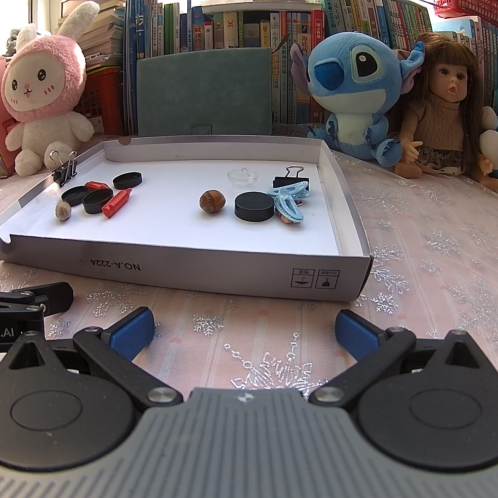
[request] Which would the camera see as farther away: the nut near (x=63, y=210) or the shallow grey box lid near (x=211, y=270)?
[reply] The nut.
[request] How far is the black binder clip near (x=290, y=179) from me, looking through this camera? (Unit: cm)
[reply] 26.5 cm.
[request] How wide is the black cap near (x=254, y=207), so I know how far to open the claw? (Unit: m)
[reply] 0.032 m.
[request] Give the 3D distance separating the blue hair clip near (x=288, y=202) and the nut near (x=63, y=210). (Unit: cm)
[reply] 21.1 cm.
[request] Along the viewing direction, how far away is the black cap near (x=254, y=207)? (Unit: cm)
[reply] 23.2 cm.
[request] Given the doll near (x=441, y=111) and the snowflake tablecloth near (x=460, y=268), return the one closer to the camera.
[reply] The snowflake tablecloth.
